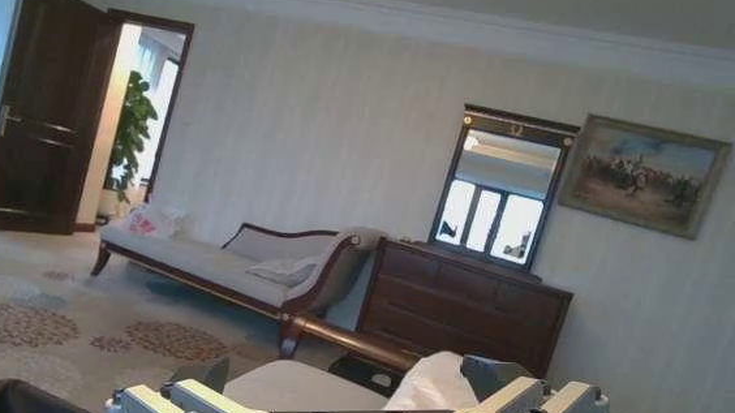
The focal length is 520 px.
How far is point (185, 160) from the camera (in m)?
4.34
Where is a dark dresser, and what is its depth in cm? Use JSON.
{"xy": [432, 300], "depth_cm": 326.2}
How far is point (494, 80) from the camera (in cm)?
358.3
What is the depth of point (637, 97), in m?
3.31
